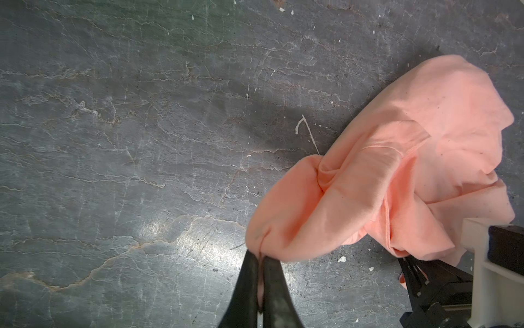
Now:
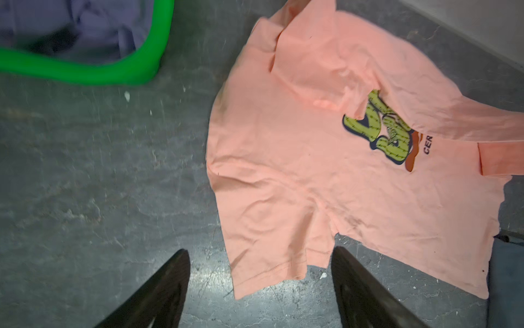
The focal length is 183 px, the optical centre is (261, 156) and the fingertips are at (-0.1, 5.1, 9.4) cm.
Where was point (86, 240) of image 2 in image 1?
[94, 141]
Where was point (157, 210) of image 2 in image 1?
[178, 131]
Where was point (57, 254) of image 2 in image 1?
[61, 147]
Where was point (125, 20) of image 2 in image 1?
out of view
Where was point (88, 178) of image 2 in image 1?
[110, 72]
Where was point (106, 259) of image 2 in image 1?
[112, 169]
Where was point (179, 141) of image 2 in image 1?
[217, 61]
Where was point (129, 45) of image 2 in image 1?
out of view
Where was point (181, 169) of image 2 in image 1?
[214, 93]
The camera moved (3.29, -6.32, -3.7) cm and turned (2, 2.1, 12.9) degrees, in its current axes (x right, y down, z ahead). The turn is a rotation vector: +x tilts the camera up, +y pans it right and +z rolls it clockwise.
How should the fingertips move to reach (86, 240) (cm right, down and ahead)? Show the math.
In image 1: (94, 141)
Lens distortion: small, but non-square pixels can throw off triangulation
Estimated depth ≈ 21.9 cm
Right of the camera ≈ -21.0 cm
Down from the camera ≈ 9.5 cm
From the fingertips = (right, down, depth) − fingertips = (-21.0, 9.5, 21.9) − (-0.1, 5.1, 9.4) = (-20.9, 4.4, 12.5) cm
If I closed now, would that point be between the fingertips? no
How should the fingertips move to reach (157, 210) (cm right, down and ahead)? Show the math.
In image 1: (178, 131)
Lens distortion: small, but non-square pixels can throw off triangulation
Estimated depth ≈ 24.0 cm
Right of the camera ≈ -13.7 cm
Down from the camera ≈ 6.7 cm
From the fingertips = (right, down, depth) − fingertips = (-13.7, 6.7, 24.0) − (-0.1, 5.1, 9.4) = (-13.6, 1.6, 14.6) cm
If I closed now, would that point be between the fingertips? no
